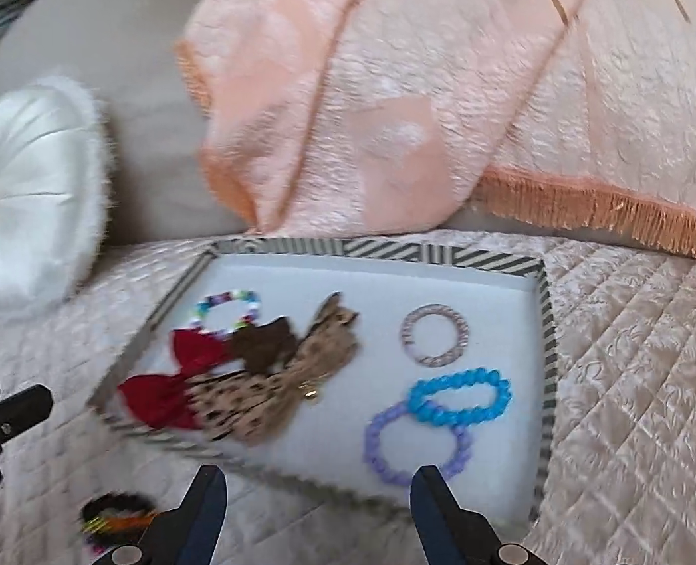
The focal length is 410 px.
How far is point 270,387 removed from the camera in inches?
10.66

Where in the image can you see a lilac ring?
[435, 336]

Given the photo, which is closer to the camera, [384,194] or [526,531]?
[526,531]

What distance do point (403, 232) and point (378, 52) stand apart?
0.20 m

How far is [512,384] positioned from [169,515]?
24.9 cm

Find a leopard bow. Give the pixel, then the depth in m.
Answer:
(269, 399), 0.263 m

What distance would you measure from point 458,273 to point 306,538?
0.828ft

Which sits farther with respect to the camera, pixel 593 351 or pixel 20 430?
pixel 593 351

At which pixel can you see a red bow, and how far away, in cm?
(169,389), 28.0 cm

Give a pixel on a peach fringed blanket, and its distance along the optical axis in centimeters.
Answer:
(475,67), 33.5 centimeters

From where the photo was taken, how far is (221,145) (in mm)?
424

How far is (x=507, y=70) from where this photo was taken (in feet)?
1.05

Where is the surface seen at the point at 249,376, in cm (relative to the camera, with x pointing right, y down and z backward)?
(-6.6, 6.3, -26.5)

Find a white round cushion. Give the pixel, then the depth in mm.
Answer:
[33,193], 413 mm

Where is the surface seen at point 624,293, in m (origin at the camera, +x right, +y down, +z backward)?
(0.264, -0.004, -0.329)

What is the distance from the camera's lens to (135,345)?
0.32 meters

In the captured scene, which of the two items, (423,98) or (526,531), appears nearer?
(526,531)

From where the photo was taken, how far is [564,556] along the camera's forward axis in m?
0.17

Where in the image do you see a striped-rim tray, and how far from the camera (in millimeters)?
(546, 359), 256 millimeters

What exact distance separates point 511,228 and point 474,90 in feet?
0.50

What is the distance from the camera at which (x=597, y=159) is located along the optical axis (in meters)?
0.34

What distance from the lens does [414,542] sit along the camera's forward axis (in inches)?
7.67

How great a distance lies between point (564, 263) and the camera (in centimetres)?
37.8
